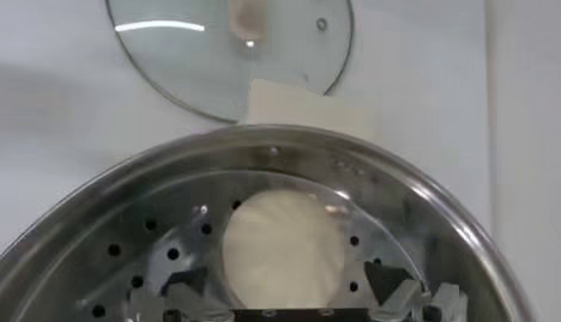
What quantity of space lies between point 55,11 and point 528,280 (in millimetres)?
593

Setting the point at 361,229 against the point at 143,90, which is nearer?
the point at 361,229

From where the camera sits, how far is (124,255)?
219 millimetres

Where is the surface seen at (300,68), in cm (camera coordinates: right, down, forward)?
(2.2, -10.6, 46.2)

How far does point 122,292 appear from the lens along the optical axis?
215 millimetres

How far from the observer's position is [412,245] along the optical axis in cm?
26.7

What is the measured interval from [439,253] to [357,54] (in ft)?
0.99

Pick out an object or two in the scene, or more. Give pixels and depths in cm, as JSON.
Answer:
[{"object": "baozi", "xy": [283, 245], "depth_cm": 23.7}]

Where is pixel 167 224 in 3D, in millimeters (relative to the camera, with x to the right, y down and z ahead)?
(-67, 38, 230)

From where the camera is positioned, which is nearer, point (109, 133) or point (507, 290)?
point (507, 290)

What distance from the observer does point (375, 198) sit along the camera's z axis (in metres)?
0.24

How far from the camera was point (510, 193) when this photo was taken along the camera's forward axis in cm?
50.1

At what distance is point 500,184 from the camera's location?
515mm

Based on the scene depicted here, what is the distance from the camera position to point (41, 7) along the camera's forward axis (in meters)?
0.39

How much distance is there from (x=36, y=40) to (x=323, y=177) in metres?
0.33

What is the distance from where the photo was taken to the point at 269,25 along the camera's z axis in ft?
1.51

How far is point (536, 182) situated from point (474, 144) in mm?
86

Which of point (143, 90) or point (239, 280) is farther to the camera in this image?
point (143, 90)
